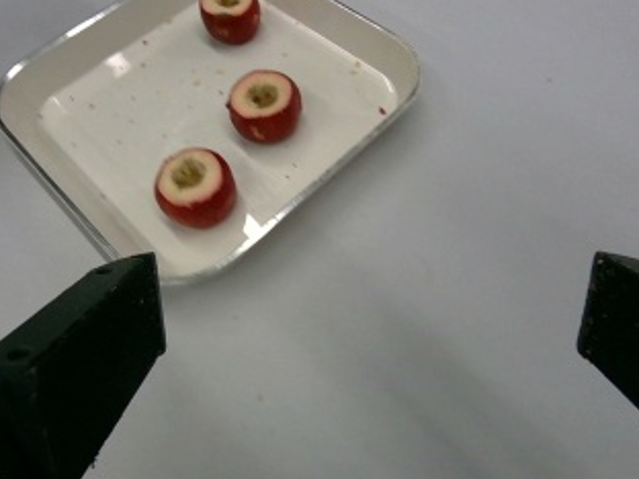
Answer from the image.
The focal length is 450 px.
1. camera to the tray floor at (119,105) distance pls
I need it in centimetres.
21.2 cm.
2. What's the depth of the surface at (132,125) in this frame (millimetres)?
206 mm.
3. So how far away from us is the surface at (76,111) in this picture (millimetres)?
213 mm.
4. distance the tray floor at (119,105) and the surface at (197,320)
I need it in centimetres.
11.6 cm.
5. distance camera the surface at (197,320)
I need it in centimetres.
16.5 cm.
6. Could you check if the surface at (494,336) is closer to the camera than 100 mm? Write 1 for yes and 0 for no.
0
